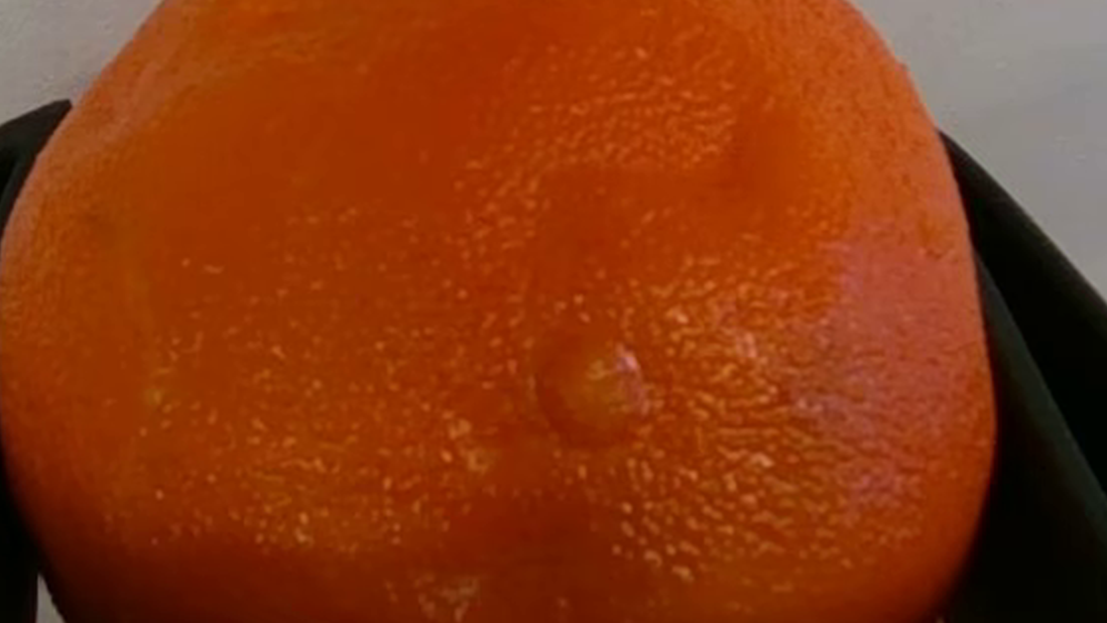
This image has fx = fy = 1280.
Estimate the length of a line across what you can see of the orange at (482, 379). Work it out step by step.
Actual size ~ 6.2 cm
Edge pixels: (37, 542), (959, 205)
Size in pixels = sqrt((959 - 37)**2 + (542 - 205)**2) = 982 px
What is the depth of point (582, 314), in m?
0.069
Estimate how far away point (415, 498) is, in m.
0.068
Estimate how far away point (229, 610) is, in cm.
7.1
